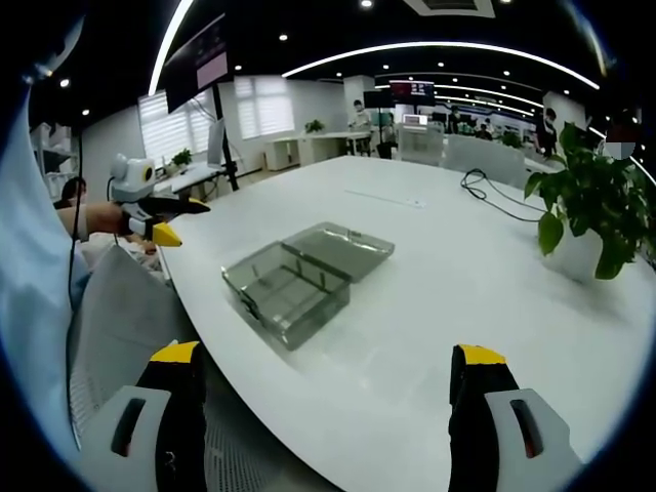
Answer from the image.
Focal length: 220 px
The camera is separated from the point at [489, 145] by 800 millimeters.
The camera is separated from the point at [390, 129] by 3382 millimeters.
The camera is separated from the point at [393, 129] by 3357 millimeters.
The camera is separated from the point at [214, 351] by 237 millimeters.
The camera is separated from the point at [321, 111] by 5120 millimeters.
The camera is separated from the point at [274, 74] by 3899 millimeters.
